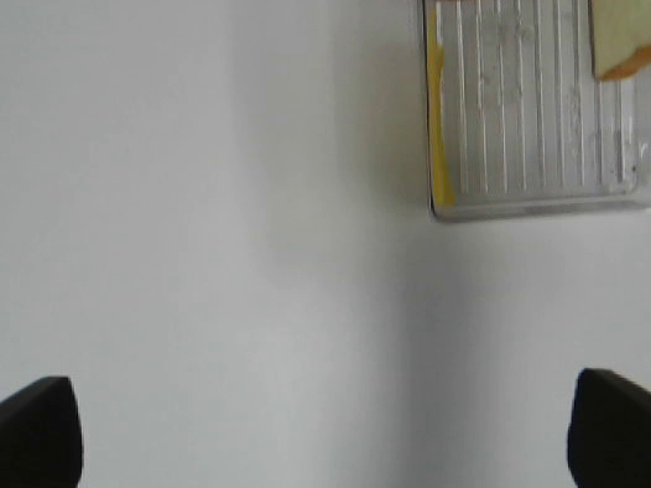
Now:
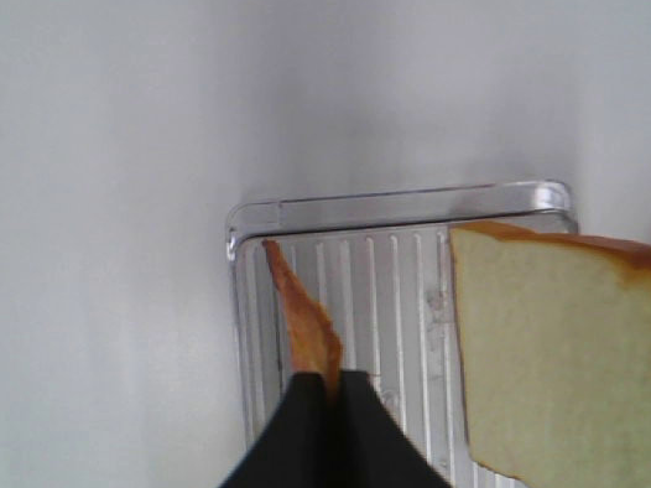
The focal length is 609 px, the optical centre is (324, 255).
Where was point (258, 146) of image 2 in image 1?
out of view
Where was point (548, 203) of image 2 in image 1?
out of view
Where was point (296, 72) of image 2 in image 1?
out of view
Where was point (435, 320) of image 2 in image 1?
out of view
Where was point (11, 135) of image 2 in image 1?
out of view
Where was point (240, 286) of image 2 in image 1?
out of view
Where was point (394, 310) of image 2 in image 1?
out of view
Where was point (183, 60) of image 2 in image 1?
out of view
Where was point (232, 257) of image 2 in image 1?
out of view
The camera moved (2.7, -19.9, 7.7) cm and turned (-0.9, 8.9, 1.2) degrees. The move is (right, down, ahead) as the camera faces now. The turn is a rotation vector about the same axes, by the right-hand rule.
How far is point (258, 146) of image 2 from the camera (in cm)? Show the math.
In image 1: out of view, so can't triangulate
Depth ≈ 26.5 cm
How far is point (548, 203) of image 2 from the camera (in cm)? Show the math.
In image 1: out of view, so can't triangulate
Depth ≈ 28.3 cm
